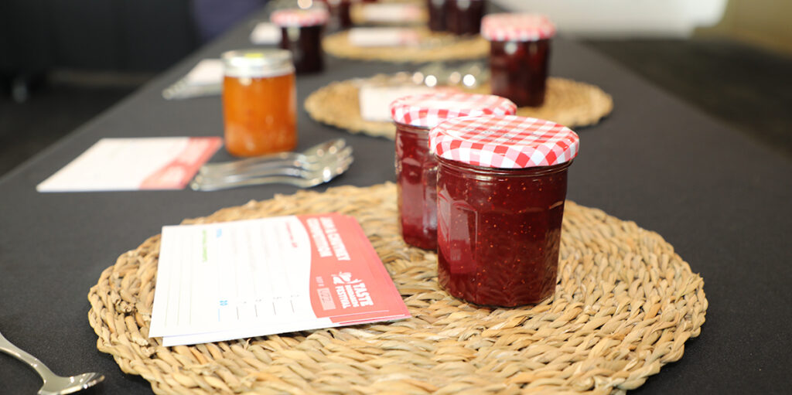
Question: Which would the camera see as farther away: the red and white gingham lid @ x=503, y=141 or the metal spoon @ x=275, y=159? Answer in a sentence.
Answer: The metal spoon is farther.

Question: Tell me the distance between the red and white gingham lid @ x=503, y=141 and the round straw placemat @ x=554, y=107. No need to be exact. Tell me briefly.
Answer: About 18 inches apart.

Question: Could you estimate how far the round straw placemat @ x=554, y=107 is from the camera? No need to be exact. Answer in a sentence.
Answer: Its depth is about 41 inches.

